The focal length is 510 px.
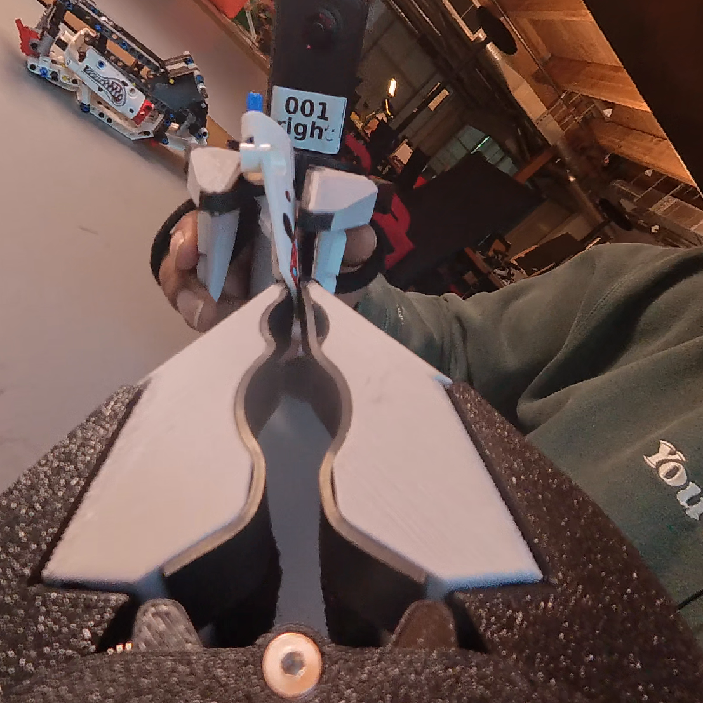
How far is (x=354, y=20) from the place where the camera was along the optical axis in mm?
241

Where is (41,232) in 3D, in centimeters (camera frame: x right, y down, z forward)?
(-18.0, -6.9, 27.7)

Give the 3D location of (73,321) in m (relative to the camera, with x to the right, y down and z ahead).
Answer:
(-0.145, -0.016, 0.251)

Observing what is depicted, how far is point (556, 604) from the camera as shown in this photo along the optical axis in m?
0.07

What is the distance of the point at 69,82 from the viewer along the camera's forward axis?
16.26 inches

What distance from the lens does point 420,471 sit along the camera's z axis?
8.1 centimetres

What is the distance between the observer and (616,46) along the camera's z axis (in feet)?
13.57

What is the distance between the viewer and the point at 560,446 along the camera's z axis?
1.087 feet

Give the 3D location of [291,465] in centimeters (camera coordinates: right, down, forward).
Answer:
(-4.0, 7.1, 32.1)

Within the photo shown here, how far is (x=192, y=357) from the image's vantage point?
0.10 m

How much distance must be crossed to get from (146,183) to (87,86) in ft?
0.31

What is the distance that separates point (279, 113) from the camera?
26.9cm

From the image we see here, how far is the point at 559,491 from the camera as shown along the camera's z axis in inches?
3.14
